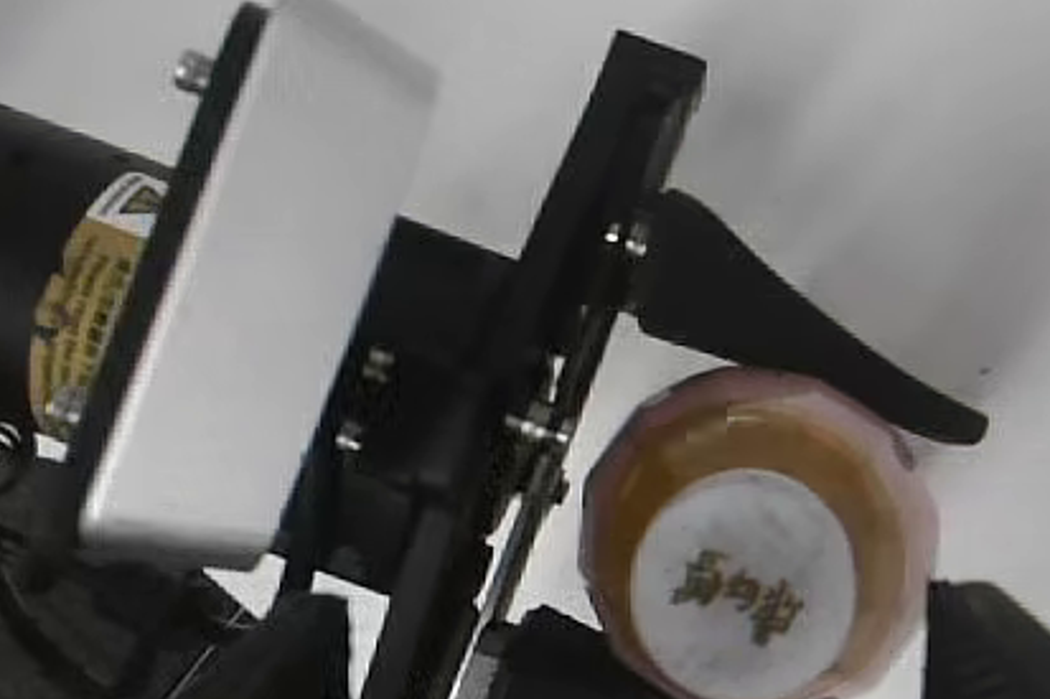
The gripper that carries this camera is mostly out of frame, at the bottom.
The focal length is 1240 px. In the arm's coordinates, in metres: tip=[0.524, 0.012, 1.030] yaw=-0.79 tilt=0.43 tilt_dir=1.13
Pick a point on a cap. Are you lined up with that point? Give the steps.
Cap: at (746, 575)
Going straight down, the gripper lands at: (682, 610)
Offset right in the picture ~ 0.008 m
Offset up in the picture ~ 0.005 m
Picture right, in the arm's axes = (cos(yaw), sin(yaw)) = (cos(-0.79), sin(-0.79)) = (0.704, -0.710)
Picture up, in the arm's axes = (-sin(yaw), cos(yaw)) = (0.710, 0.704)
Move = offset right * picture right + offset up * picture up = 0.008 * (0.704, -0.710) + 0.005 * (0.710, 0.704) = (0.009, -0.002) m
New position = tip + move = (0.524, 0.012) + (0.009, -0.002) = (0.533, 0.010) m
Distance to move = sqrt(0.009**2 + (-0.002)**2) = 0.009 m
Lined up (within 0.02 m)? 0.009 < 0.02, so yes
